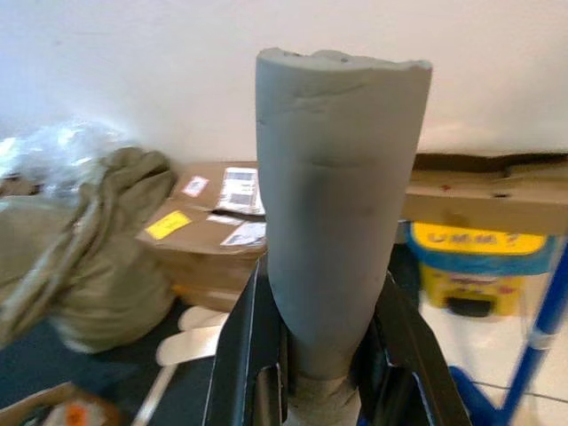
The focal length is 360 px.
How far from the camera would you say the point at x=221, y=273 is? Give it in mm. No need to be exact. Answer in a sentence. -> It's 911mm away.
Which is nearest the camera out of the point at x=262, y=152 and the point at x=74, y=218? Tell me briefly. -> The point at x=262, y=152.
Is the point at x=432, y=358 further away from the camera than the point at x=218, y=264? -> No.
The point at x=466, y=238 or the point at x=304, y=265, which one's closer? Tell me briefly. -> Going with the point at x=304, y=265.
